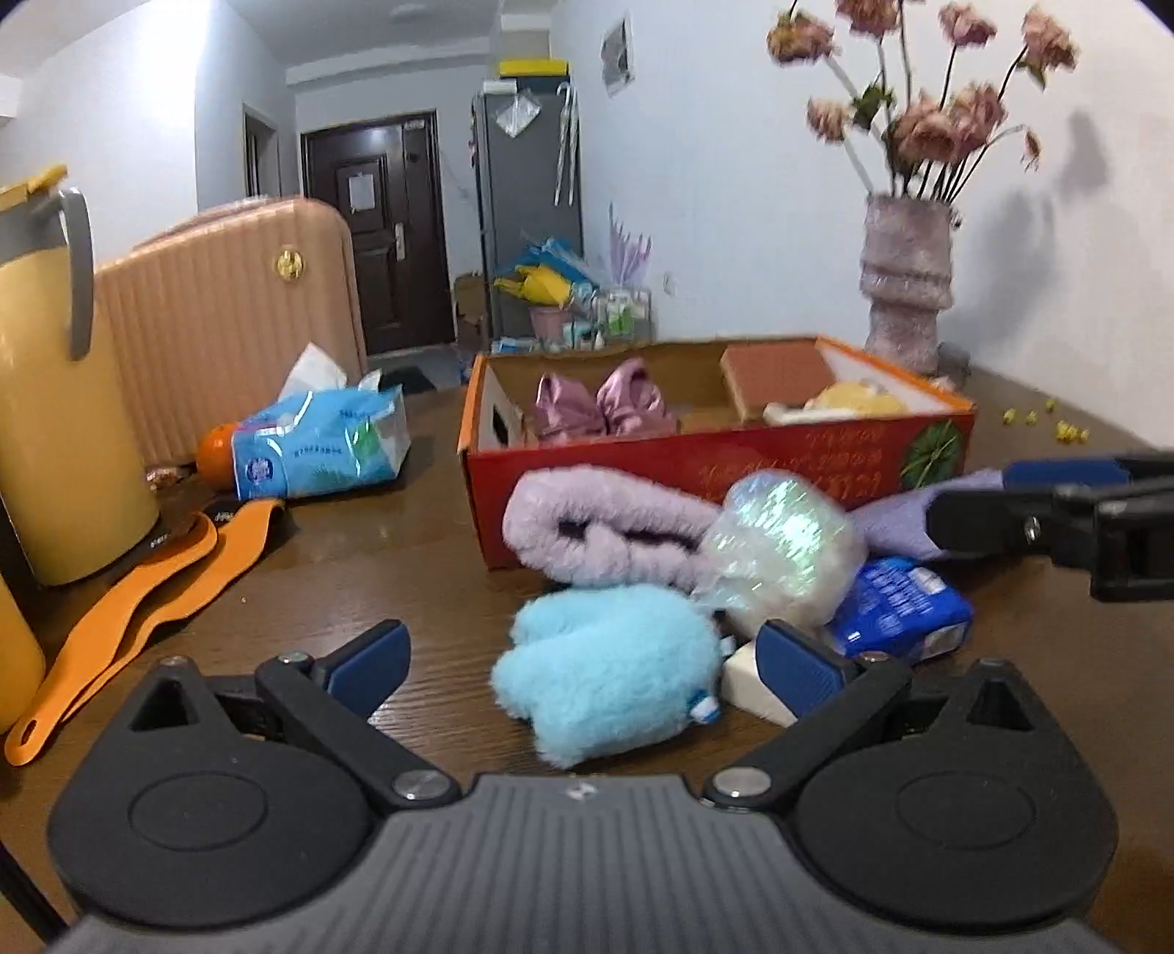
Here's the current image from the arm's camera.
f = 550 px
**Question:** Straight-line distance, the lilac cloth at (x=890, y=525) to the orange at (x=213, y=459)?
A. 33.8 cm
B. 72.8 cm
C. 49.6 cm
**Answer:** C

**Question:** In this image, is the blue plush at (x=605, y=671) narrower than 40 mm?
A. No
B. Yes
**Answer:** A

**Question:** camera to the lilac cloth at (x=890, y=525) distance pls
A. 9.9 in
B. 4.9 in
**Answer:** A

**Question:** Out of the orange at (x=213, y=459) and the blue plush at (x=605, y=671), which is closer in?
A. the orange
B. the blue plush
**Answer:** B

